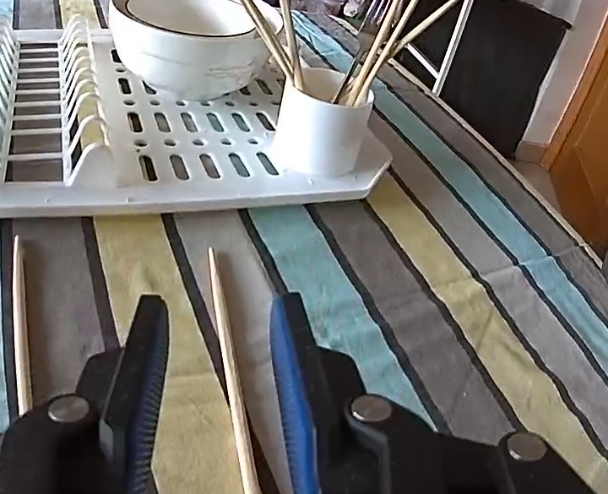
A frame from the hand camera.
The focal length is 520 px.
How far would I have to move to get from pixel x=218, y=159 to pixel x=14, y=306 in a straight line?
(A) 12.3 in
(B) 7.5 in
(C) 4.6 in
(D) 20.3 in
(B)
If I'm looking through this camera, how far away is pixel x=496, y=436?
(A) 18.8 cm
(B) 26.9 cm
(B)
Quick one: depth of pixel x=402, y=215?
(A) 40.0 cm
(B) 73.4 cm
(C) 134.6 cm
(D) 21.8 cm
(A)
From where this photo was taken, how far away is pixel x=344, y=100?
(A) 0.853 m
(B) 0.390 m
(B)
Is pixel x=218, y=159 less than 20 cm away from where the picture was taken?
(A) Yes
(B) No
(B)
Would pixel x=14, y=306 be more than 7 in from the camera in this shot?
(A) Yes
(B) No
(A)
